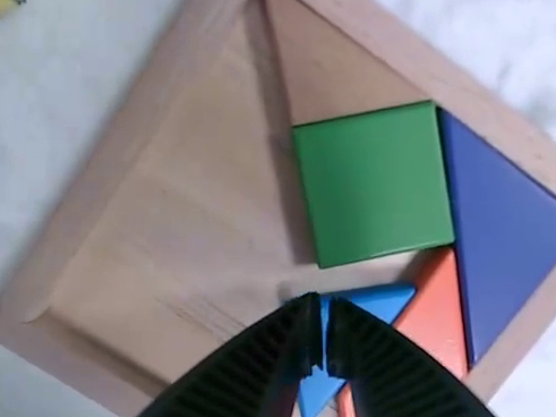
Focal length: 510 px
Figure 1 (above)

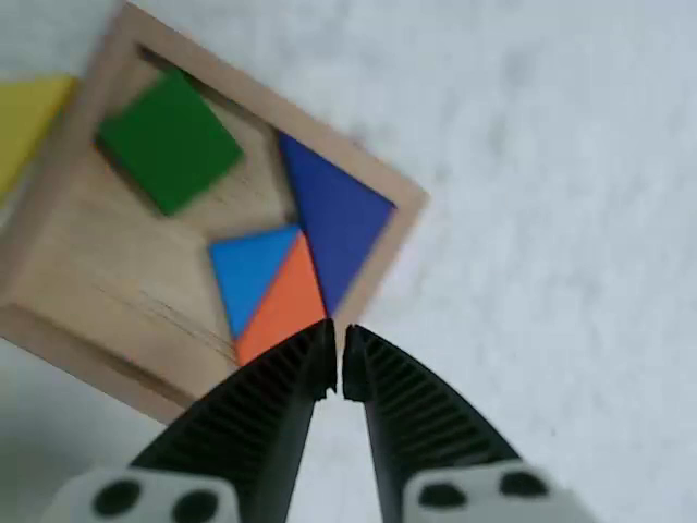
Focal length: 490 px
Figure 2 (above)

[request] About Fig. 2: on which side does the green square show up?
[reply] left
